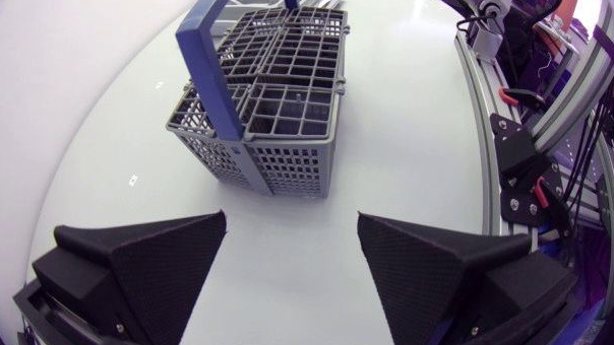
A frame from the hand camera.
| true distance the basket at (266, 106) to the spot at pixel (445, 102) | 29.9 cm |
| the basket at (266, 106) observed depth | 17.4 cm |
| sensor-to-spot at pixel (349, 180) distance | 27.0 cm |
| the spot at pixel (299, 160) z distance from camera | 18.1 cm |
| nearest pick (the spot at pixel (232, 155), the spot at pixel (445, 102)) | The spot at pixel (232, 155) |
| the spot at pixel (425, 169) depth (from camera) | 26.7 cm |
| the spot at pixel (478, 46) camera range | 30.1 cm |
